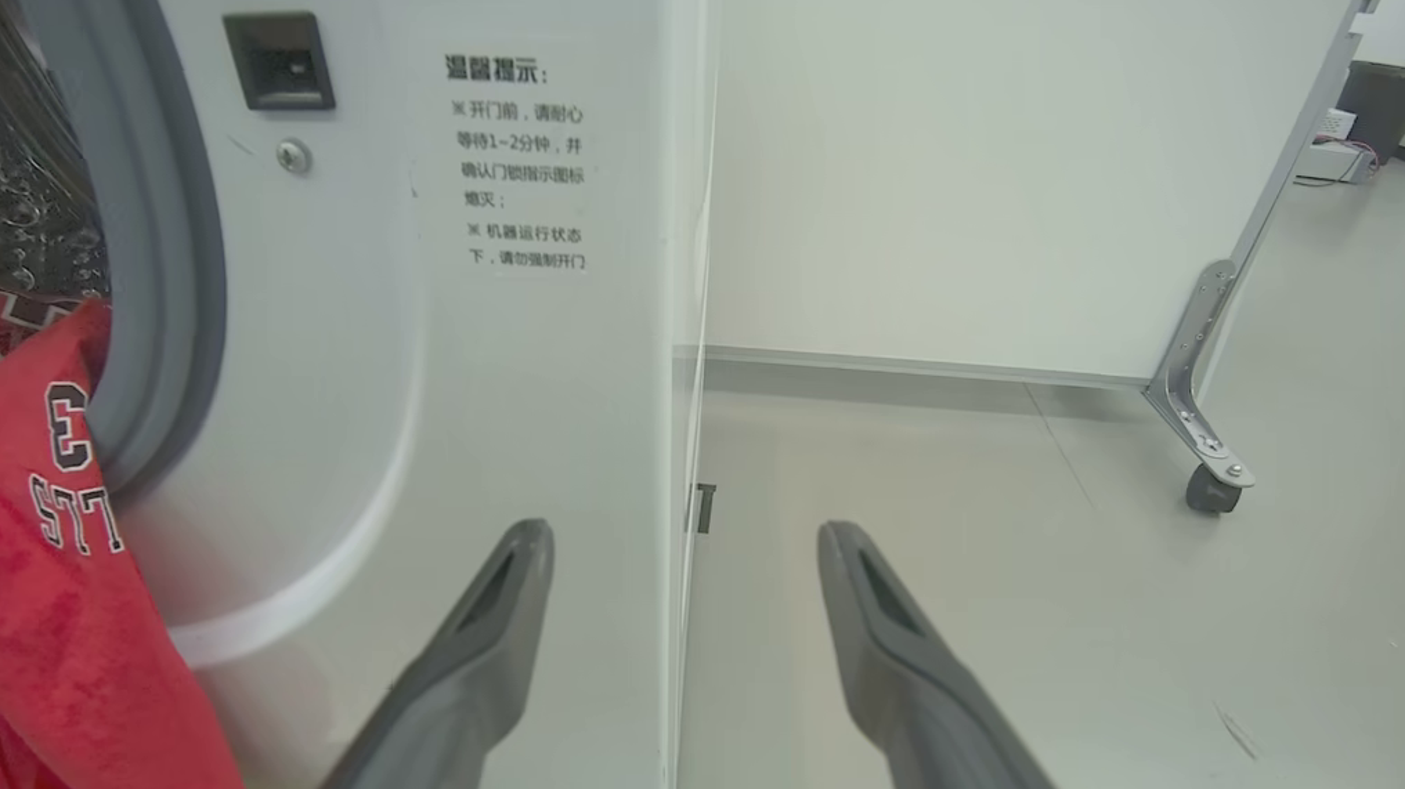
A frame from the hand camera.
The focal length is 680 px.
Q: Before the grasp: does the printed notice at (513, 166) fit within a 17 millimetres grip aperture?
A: No.
